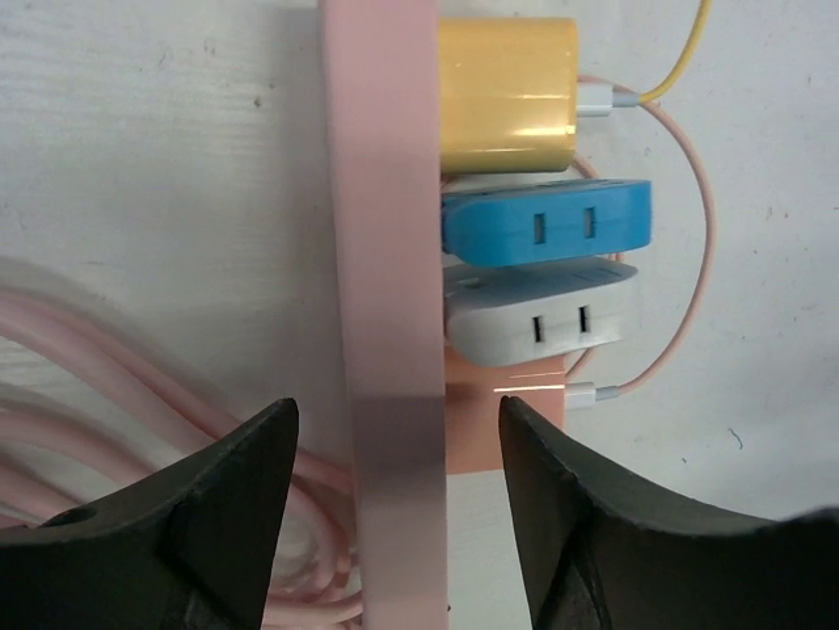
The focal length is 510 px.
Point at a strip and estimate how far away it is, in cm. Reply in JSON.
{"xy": [387, 263], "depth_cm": 12.8}
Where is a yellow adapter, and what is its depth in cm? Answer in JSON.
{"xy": [509, 92], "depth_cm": 13.5}
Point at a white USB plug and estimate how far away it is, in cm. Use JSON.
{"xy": [584, 393], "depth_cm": 17.8}
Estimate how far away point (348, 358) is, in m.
0.133
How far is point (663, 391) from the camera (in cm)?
26.7
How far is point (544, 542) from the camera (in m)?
0.101
